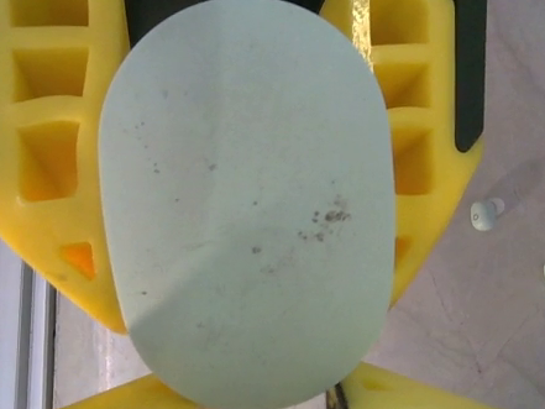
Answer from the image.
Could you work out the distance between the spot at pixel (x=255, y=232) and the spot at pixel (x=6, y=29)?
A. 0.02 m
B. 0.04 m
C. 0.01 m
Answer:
B. 0.04 m
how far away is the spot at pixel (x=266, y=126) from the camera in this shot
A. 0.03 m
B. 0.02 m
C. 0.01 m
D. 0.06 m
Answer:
D. 0.06 m
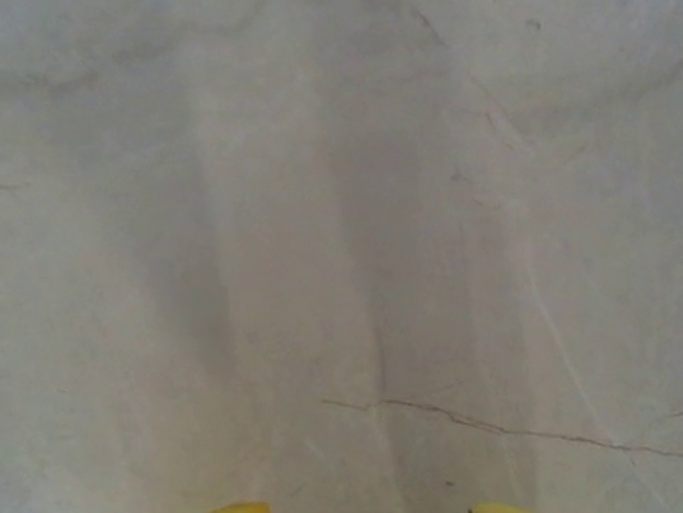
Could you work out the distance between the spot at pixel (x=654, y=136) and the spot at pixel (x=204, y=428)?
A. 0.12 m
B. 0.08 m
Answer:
B. 0.08 m
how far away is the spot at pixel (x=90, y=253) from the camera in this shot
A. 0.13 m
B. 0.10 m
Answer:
B. 0.10 m
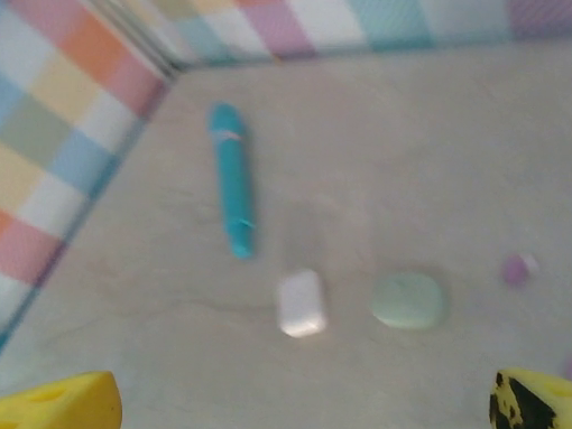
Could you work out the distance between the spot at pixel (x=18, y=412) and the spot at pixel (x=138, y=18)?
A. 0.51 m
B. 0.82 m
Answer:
B. 0.82 m
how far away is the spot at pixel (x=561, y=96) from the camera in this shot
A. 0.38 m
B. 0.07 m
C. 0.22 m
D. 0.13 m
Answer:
A. 0.38 m
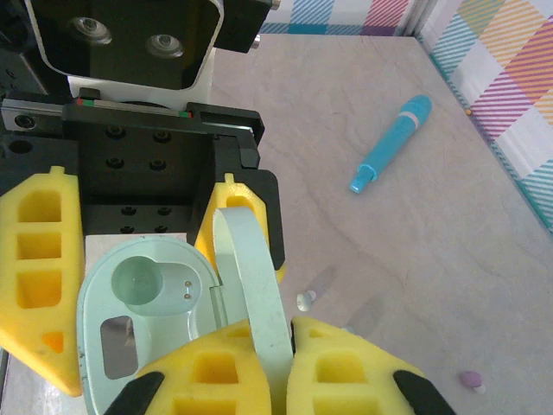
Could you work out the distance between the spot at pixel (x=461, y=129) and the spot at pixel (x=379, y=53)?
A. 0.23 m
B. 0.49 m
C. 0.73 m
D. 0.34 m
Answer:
A. 0.23 m
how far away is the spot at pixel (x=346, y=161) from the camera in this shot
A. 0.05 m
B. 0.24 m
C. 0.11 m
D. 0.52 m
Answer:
D. 0.52 m
